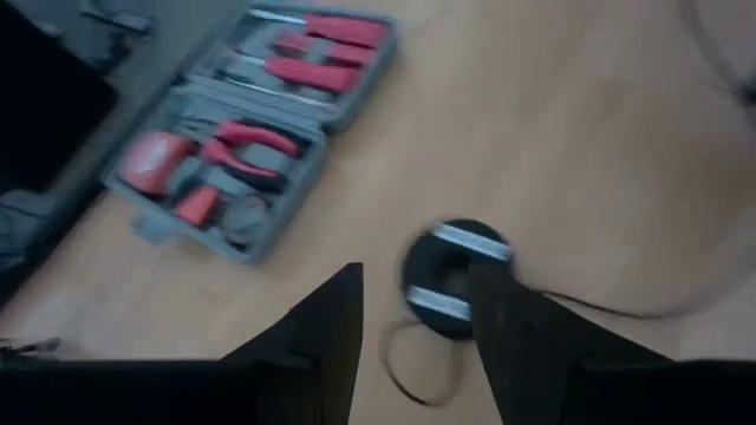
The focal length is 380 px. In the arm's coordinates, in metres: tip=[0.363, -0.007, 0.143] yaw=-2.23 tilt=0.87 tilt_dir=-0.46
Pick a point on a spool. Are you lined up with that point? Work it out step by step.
Spool: pixel (440, 296)
Spot straight below the gripper: (452, 356)
Error right in the picture ≈ -0.002 m
Error up in the picture ≈ 0.027 m
Picture right, in the arm's axes = (cos(yaw), sin(yaw)) = (cos(-2.23), sin(-2.23)) = (-0.612, -0.790)
Picture up, in the arm's axes = (-sin(yaw), cos(yaw)) = (0.790, -0.612)
Move = error right · picture right + error up · picture up = -0.002 · (-0.612, -0.790) + 0.027 · (0.790, -0.612) = (0.023, -0.015) m
Goal = tip + move = (0.363, -0.007) + (0.023, -0.015) = (0.386, -0.022) m
Length of the move = √(0.023² + (-0.015)²) = 0.027 m
Lined up (within 0.02 m)? 0.027 ≥ 0.02, so no
